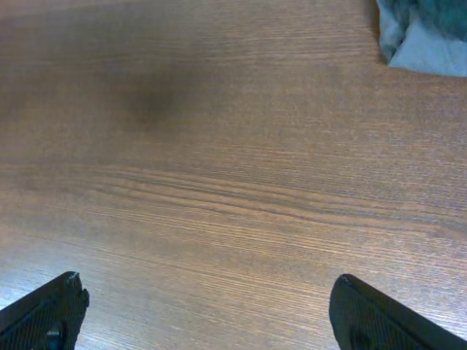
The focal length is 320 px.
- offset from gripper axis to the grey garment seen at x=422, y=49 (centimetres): 19.6 to the right, then 5.7 up
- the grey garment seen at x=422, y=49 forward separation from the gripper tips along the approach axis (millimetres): 238
